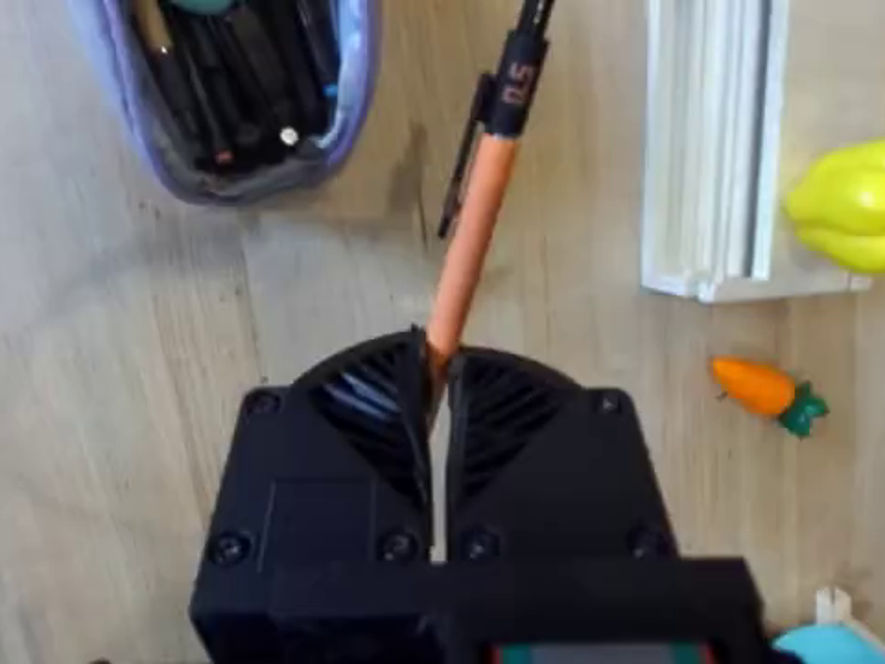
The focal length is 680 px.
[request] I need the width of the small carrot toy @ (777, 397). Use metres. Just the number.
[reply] 0.028
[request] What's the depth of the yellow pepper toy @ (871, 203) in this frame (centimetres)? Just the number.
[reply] 29.1
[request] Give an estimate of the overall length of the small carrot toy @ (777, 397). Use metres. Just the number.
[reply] 0.071
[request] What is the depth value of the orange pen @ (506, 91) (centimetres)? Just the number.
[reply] 16.2
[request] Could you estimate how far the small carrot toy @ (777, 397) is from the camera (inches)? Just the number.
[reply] 15.6
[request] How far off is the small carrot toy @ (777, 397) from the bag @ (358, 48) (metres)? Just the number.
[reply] 0.309
